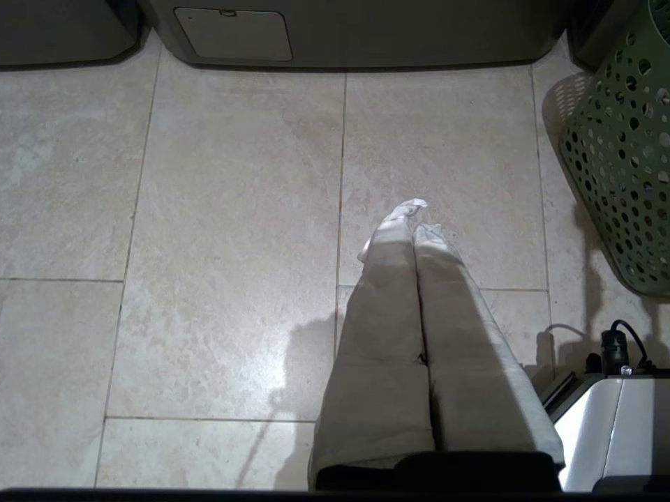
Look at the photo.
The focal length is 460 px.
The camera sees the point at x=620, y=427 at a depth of 42.1 centimetres.
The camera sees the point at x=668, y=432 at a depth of 41.7 centimetres.
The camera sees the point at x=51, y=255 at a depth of 73.7 centimetres.
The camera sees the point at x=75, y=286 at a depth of 72.3 centimetres.
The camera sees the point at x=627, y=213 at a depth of 60.3 centimetres.
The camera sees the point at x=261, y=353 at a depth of 68.4 centimetres.
